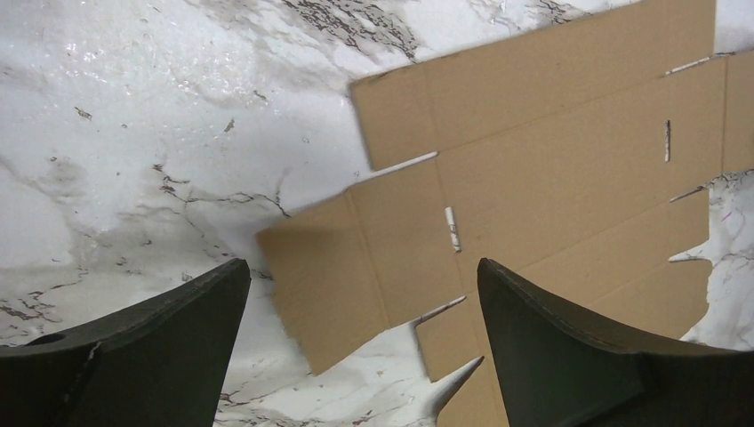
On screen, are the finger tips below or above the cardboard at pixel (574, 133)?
The finger tips appear below the cardboard at pixel (574, 133) in the photo.
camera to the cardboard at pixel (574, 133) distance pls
Around 24.0 centimetres.
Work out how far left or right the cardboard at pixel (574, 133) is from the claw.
About 13.0 centimetres to the right, I think.
